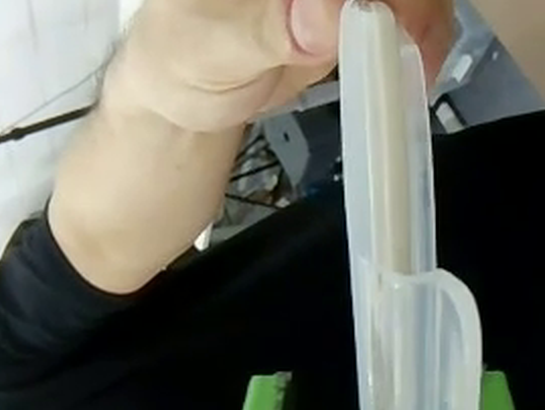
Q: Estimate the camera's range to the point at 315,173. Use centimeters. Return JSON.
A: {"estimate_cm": 249.0}
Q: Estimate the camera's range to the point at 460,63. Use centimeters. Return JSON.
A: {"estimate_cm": 200.7}
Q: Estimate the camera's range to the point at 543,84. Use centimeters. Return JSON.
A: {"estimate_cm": 57.0}
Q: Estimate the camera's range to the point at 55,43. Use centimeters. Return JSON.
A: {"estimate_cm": 265.9}
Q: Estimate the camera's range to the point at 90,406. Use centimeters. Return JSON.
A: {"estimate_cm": 54.9}
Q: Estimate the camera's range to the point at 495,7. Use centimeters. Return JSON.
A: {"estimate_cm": 59.1}
